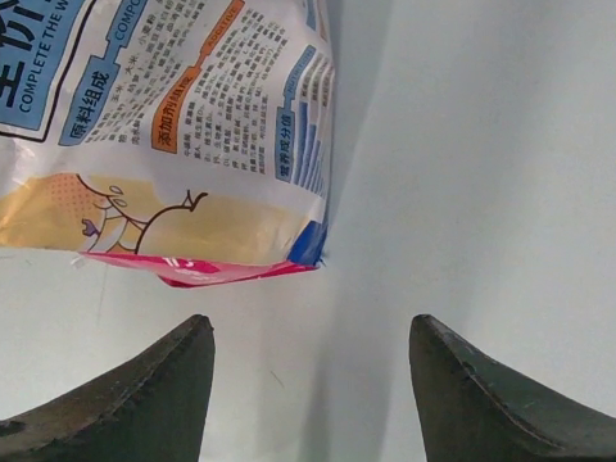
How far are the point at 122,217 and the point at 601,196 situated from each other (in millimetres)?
306

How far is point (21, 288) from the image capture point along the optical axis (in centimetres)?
44.0

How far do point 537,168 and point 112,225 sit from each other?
11.13 inches

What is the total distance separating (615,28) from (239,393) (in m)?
0.361

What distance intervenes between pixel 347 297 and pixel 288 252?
0.089 meters

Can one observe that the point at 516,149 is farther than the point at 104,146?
Yes

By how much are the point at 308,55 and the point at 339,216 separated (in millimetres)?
148

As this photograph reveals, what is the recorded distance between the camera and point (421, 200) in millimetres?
385

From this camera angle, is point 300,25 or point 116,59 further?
point 300,25

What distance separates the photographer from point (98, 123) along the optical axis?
0.626 ft

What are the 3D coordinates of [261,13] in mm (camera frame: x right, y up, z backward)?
(-19, 87, -225)

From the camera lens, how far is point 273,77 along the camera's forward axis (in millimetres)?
261

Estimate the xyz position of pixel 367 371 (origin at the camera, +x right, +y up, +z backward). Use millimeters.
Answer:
(43, -101, -392)

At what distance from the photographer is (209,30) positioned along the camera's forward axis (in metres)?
0.210

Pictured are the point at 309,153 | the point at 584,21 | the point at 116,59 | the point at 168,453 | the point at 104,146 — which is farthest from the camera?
the point at 584,21

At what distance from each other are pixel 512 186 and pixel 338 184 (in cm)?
11.9

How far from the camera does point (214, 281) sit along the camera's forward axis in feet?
1.272

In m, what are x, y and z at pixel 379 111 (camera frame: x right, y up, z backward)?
(0.050, 0.083, -0.389)

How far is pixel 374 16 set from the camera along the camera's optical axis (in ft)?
1.279

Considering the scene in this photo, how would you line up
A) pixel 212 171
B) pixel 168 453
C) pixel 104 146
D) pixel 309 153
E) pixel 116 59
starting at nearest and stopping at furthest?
pixel 168 453 → pixel 116 59 → pixel 104 146 → pixel 212 171 → pixel 309 153

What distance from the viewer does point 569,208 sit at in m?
0.368

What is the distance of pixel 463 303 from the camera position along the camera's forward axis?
1.247 feet
